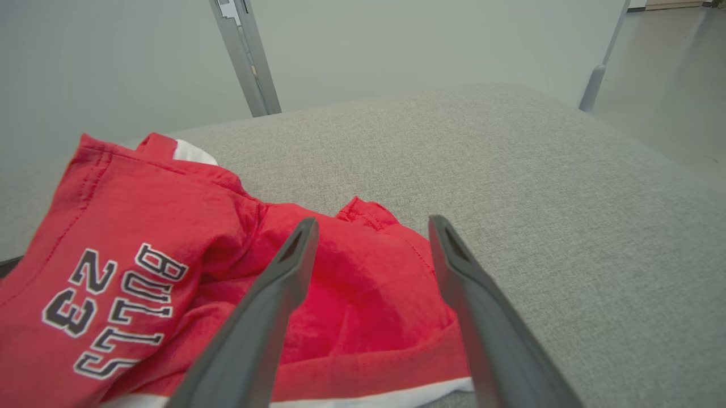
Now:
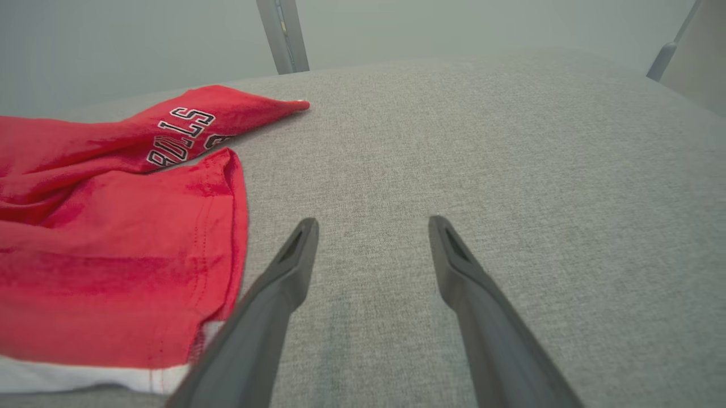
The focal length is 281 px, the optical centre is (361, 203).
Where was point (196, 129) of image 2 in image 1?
hidden
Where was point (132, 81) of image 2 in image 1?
[110, 127]
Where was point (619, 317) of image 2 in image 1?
[510, 293]
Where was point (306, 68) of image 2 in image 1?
[277, 107]
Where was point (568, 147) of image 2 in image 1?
[483, 167]
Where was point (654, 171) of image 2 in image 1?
[549, 181]
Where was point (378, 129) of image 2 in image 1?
[333, 163]
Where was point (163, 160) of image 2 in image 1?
hidden
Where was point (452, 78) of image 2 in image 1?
[397, 115]
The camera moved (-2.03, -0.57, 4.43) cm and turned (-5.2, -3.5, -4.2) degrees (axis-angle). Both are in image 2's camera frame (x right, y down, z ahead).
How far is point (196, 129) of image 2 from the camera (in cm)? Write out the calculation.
Same point in image 1: hidden, so can't triangulate
Depth ≈ 19.9 cm
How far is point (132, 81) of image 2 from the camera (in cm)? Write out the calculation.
Same point in image 1: (110, 127)
Lens distortion: too large to triangulate
Depth ≈ 62.0 cm
